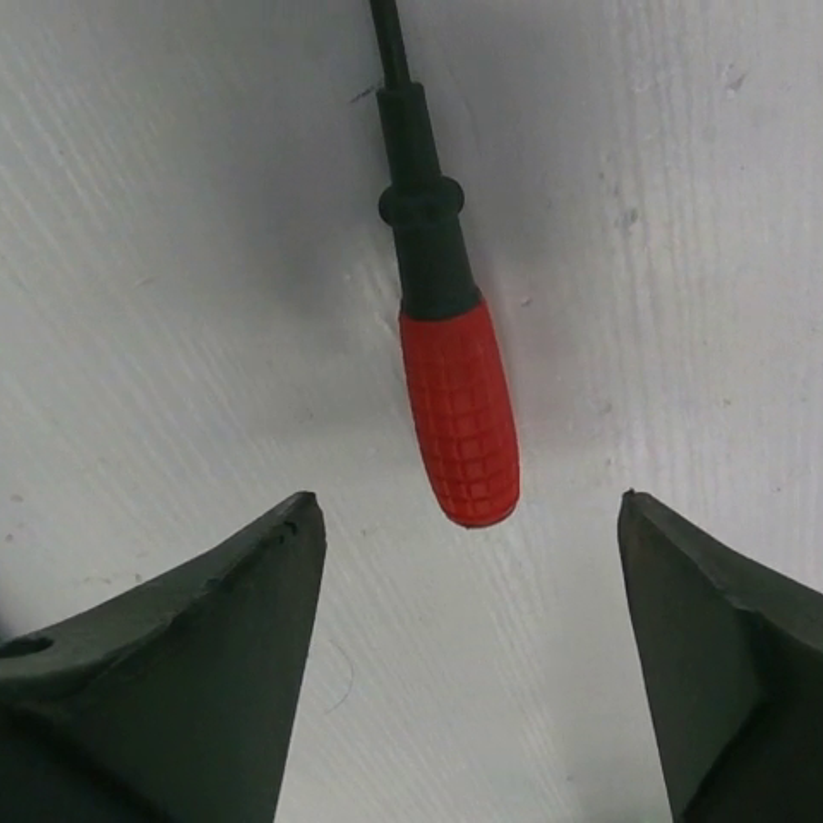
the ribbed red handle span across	21 mm
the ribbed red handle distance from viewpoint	151 mm
